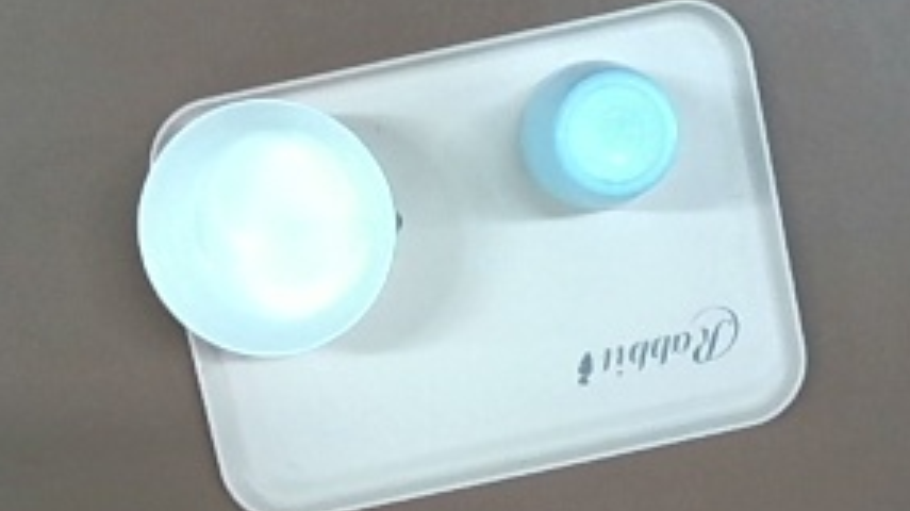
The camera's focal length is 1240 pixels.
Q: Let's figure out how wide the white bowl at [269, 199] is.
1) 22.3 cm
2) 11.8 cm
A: 2) 11.8 cm
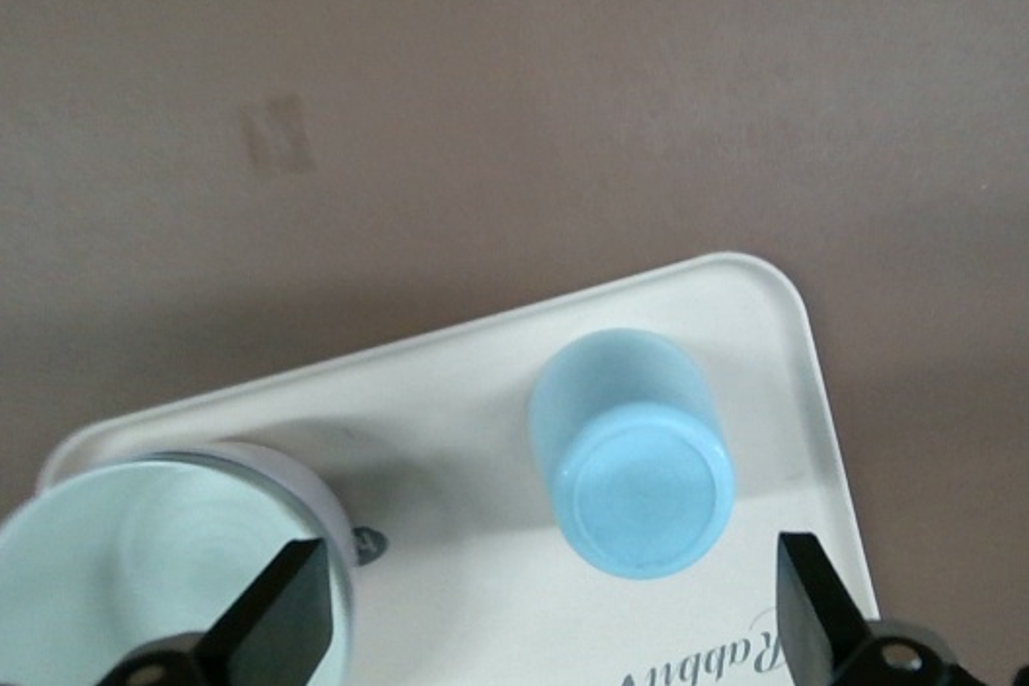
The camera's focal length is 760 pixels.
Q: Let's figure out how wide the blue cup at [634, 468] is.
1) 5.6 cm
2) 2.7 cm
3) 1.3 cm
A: 1) 5.6 cm
